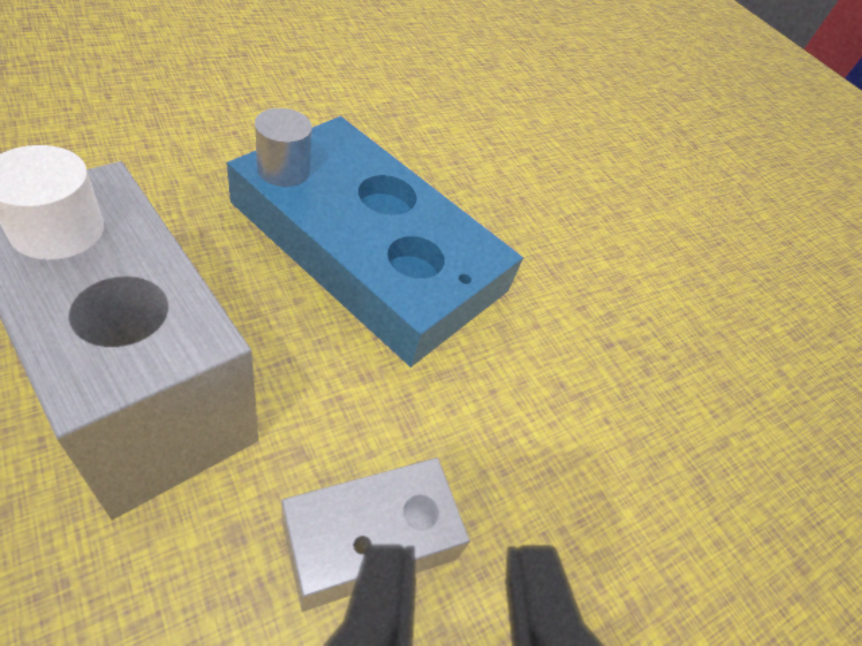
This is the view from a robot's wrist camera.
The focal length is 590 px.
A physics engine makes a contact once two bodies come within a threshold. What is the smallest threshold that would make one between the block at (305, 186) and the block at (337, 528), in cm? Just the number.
5.8
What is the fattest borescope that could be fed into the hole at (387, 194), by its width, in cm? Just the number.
3.2
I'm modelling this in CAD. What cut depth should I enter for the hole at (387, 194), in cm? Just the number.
1.4
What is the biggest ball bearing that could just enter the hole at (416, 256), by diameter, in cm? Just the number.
2.9
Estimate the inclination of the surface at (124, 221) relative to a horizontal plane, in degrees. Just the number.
0
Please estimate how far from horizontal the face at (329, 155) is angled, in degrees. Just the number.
0
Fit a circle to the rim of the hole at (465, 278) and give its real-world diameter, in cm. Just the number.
0.7
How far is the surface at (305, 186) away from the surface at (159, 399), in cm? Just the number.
16.0
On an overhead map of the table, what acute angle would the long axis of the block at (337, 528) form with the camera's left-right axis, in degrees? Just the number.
20
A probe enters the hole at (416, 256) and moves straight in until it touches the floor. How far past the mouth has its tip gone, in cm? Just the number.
1.5
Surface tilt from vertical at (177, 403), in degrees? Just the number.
0
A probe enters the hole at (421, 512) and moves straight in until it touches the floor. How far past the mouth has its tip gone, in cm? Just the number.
0.8
